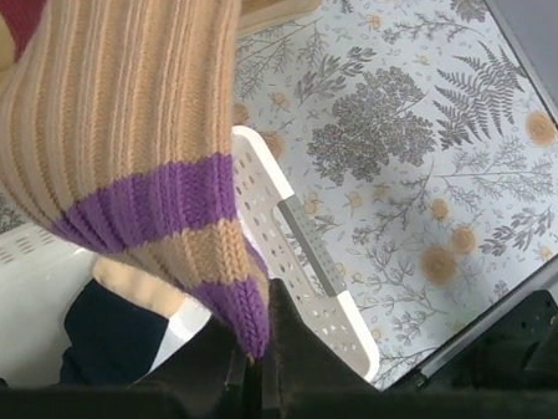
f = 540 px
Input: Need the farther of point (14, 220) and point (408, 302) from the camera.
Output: point (408, 302)
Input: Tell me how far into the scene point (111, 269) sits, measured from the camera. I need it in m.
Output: 0.407 meters
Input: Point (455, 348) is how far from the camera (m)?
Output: 0.509 meters
